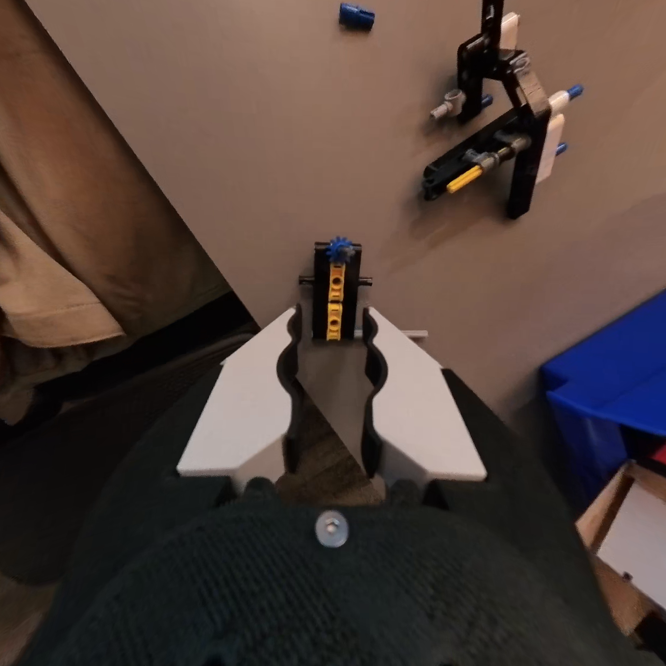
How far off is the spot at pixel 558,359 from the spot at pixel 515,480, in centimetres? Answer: about 17 cm
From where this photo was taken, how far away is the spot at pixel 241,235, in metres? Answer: about 0.15 m
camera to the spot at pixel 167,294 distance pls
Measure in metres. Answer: about 0.23 m
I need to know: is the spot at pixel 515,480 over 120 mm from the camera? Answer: no
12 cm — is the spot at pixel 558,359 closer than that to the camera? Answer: no
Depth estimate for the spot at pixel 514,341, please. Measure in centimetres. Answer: about 19 cm
